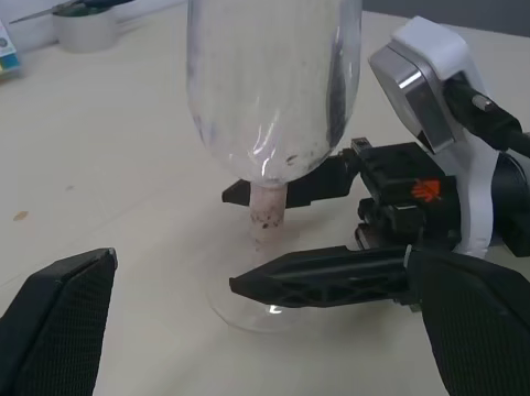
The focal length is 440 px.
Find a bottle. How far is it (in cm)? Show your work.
Position in the image: (279, 116)
Edges: (192, 113), (350, 113)
Size in the image = 350 - 192 = 158 px
True size ≈ 6.0 cm
Distance = focal length * true size / size in the image = 440 * 6.0 / 158 = 16.7 cm
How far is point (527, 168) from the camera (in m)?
0.188
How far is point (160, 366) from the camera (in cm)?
21.8
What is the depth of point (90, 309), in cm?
8.4
